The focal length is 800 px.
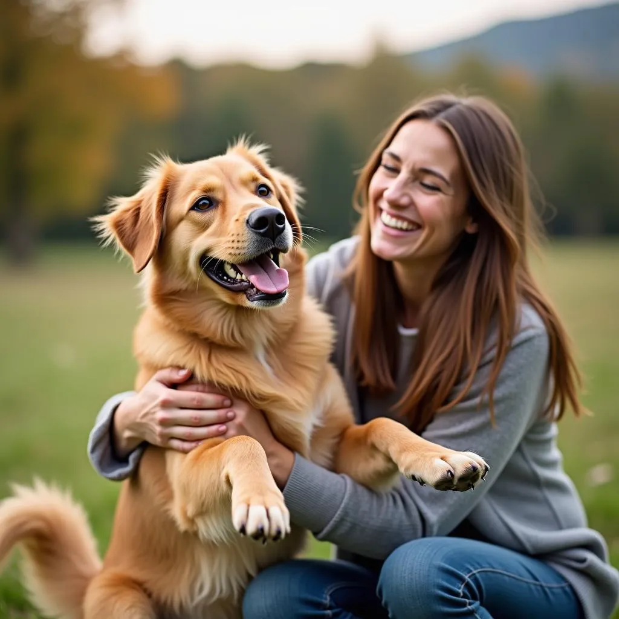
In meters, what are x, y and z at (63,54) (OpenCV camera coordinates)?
(-9.20, -9.54, 29.80)

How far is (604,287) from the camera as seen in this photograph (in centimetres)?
1506

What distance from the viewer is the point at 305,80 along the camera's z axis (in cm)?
3834

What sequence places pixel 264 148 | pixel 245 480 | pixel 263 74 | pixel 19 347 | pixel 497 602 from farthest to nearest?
pixel 263 74, pixel 19 347, pixel 264 148, pixel 497 602, pixel 245 480

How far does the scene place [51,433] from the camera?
642 cm

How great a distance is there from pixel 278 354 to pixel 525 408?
0.90 m

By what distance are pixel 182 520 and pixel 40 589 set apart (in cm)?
81

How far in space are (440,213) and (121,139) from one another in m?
31.7

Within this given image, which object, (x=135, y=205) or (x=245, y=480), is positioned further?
(x=135, y=205)

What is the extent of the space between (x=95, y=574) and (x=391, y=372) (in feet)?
4.51

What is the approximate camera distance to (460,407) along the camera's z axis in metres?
2.83

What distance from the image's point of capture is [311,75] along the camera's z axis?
127ft

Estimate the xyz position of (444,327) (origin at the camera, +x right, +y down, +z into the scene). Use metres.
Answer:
(0.50, 0.07, 2.93)

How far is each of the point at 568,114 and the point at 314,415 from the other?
3625cm

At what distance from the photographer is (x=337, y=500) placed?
2641 millimetres

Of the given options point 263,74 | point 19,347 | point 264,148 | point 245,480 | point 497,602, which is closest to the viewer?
point 245,480

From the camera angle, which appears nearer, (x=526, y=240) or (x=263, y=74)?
(x=526, y=240)

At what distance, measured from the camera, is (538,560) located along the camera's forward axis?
2867 millimetres

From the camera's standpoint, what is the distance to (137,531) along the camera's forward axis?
2836 millimetres

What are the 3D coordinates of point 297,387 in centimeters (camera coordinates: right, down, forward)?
(-4, 28, 283)

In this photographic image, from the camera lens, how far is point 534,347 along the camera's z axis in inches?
110

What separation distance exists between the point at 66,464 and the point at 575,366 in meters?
4.02
